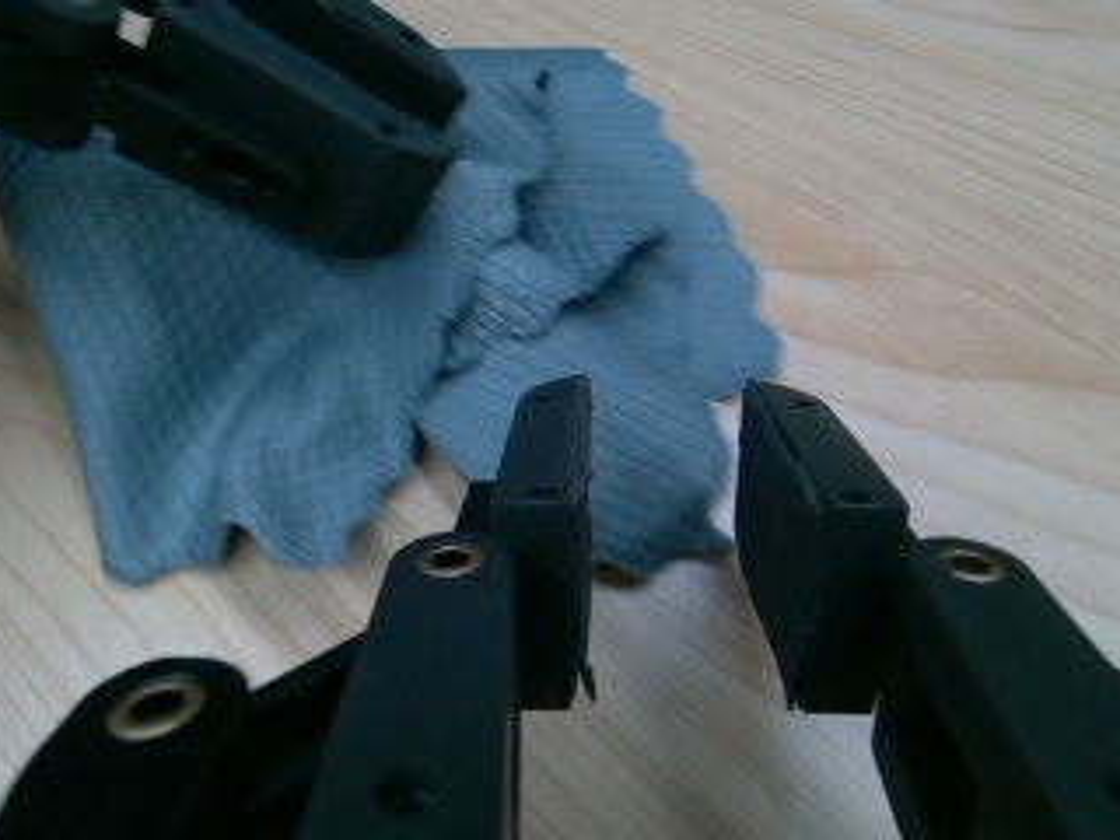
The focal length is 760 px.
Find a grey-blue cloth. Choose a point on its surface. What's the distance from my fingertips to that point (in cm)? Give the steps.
Where the fingertips would meet: pixel (664, 464), depth ≈ 11.2 cm
Grey-blue cloth: pixel (264, 358), depth ≈ 12.8 cm
Forward = object depth - fingertip depth = 12.8 - 11.2 = 1.6 cm
Right of the fingertips ≈ -6.6 cm
Down from the fingertips ≈ -1.7 cm
Straight-line distance = √(forward² + right² + down²) = √(1.6² + (-6.6)² + (-1.7)²) = 7.0 cm
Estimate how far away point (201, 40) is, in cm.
8.1
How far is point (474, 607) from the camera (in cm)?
6.2
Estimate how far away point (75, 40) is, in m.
0.087
